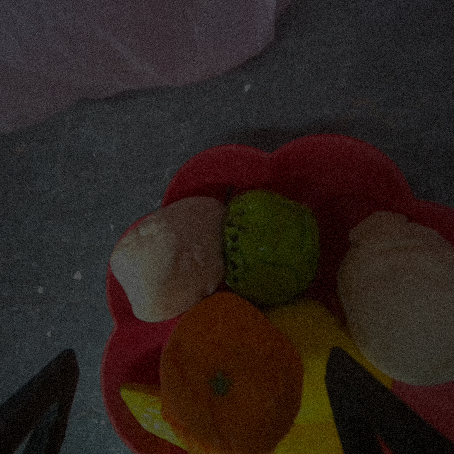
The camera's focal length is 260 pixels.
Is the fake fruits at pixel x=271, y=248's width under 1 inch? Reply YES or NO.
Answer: NO.
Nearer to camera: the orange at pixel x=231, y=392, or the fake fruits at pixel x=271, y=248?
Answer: The orange.
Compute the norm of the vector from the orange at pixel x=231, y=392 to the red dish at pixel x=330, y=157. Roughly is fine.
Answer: 6 inches.
